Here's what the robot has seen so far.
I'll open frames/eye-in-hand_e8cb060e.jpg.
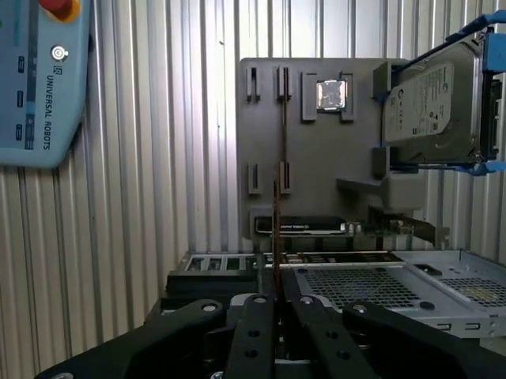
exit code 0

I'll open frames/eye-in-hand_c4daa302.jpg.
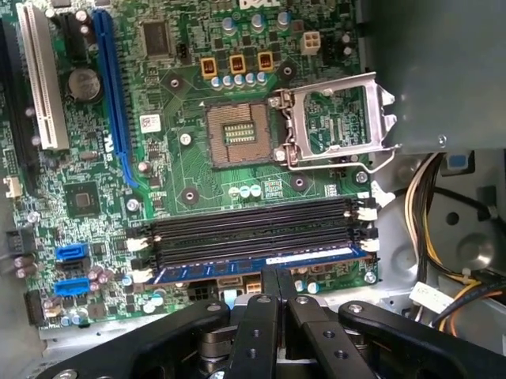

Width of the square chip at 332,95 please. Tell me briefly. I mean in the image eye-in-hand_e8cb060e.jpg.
Just about 33mm.
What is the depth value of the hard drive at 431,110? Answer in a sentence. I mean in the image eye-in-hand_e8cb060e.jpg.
That's 284mm.
